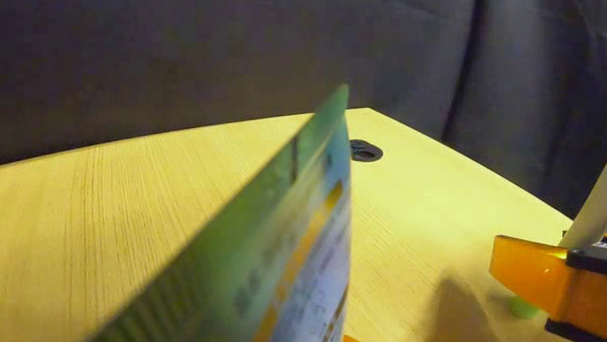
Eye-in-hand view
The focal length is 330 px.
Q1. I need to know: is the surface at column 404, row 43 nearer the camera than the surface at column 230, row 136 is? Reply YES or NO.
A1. NO

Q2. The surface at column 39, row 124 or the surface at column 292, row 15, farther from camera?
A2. surface at column 292, row 15

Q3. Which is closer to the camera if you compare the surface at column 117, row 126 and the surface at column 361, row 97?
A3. surface at column 117, row 126

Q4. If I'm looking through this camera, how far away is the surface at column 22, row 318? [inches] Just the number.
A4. 4.7

